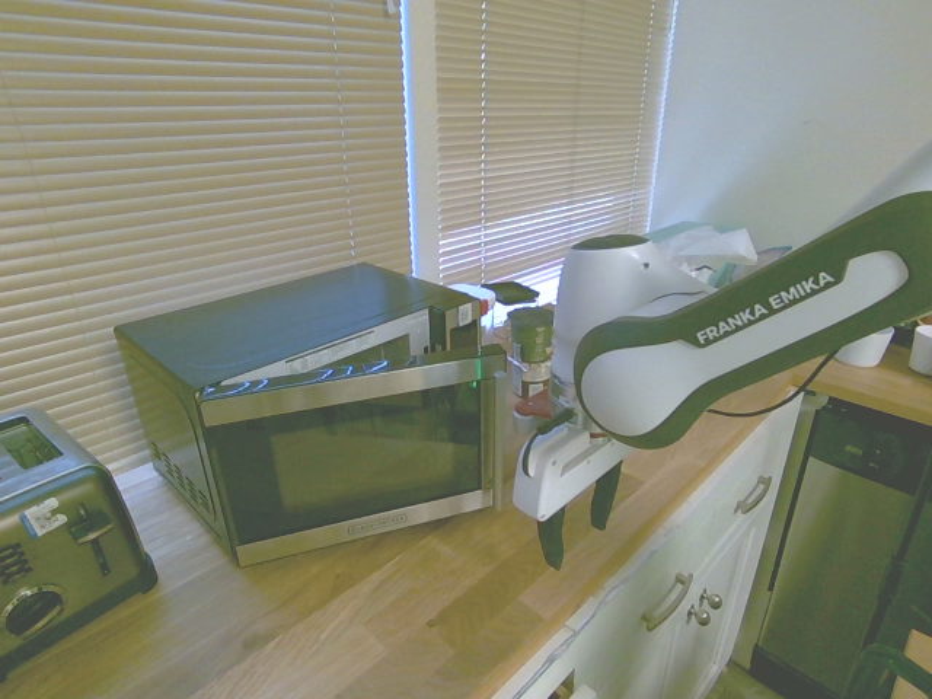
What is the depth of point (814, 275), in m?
0.330
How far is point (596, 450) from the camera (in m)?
0.587
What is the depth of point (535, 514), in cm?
54.0
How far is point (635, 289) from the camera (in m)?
0.493
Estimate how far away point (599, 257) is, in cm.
49.2
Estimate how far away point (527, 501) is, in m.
0.542
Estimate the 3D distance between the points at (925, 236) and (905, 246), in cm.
0.9
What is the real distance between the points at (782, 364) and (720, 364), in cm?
3.5
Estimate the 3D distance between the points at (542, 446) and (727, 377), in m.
0.202
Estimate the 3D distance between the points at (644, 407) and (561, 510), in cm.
22.1
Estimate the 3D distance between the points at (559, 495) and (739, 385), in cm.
23.5
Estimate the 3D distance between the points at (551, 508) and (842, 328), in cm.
30.4
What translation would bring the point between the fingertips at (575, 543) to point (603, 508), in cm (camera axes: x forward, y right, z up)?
1.0, 3.3, 3.7
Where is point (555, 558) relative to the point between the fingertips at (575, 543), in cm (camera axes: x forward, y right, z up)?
-4.4, -3.0, -0.1
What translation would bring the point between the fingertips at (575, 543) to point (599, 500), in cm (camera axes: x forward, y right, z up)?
1.1, 2.9, 4.6
